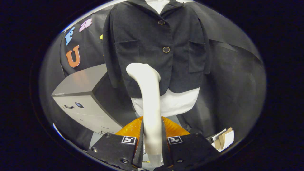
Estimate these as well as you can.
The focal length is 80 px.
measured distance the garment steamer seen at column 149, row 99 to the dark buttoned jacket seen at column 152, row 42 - 18.3 centimetres.
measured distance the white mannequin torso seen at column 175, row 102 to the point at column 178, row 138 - 26.8 centimetres.
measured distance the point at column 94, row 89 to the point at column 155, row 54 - 22.0 centimetres.
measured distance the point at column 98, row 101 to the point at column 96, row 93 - 3.1 centimetres.
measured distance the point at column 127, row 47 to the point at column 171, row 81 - 19.7 centimetres.
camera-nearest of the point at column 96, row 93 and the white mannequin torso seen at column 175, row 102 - The point at column 96, row 93.
